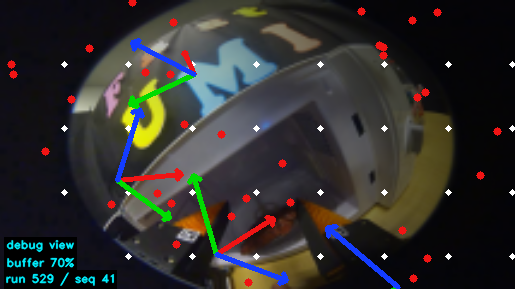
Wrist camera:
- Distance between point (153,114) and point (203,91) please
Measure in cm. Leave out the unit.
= 25.5
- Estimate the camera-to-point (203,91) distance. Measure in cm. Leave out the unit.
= 40.5
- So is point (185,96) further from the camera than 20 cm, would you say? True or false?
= True.
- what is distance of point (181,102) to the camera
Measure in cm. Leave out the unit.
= 40.4
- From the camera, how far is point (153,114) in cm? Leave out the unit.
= 39.3
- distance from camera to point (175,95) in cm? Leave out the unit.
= 39.6
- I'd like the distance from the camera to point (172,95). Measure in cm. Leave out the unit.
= 39.4
